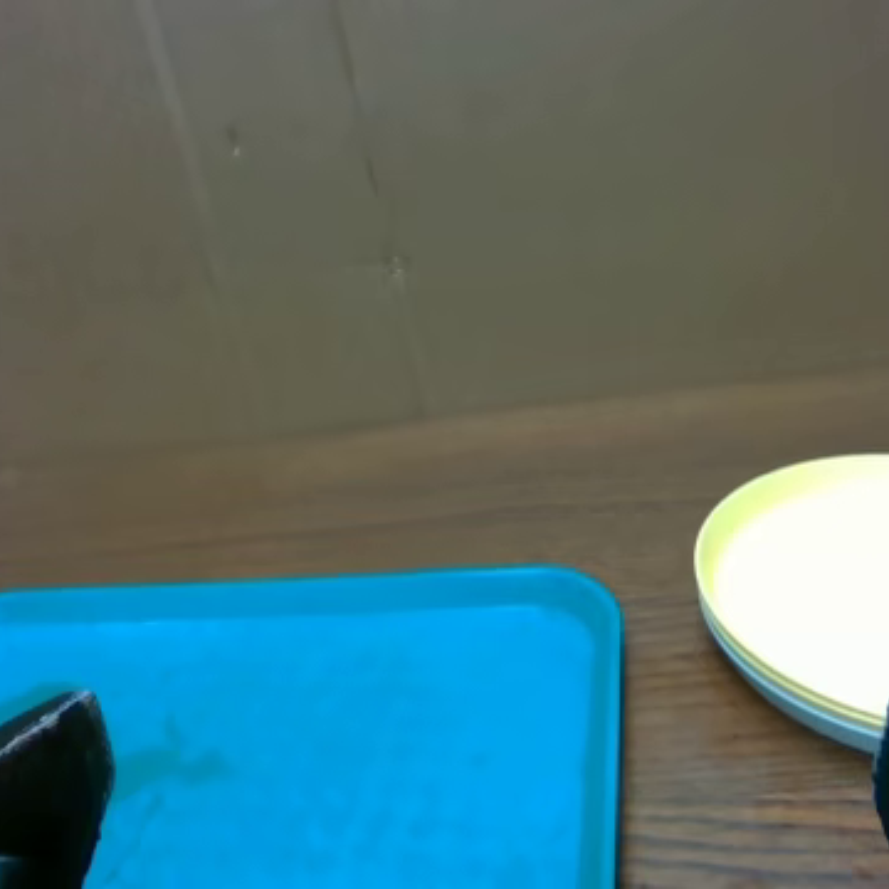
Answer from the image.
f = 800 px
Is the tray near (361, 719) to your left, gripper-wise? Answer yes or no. yes
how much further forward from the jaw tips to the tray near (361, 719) 200 mm
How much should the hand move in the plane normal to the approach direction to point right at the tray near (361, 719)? left: 58 mm, then down: 189 mm
